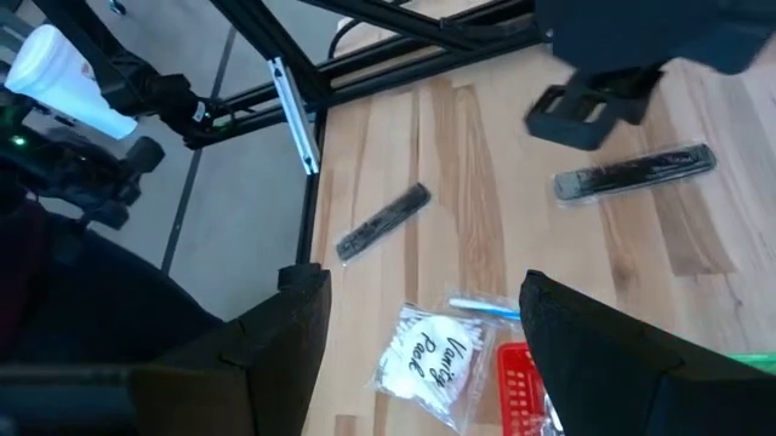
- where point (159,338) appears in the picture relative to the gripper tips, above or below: Below.
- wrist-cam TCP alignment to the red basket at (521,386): Right by 9.7 cm, down by 18.2 cm.
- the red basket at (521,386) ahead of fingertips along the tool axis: 15.3 cm.
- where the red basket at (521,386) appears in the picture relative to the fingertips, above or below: Below.
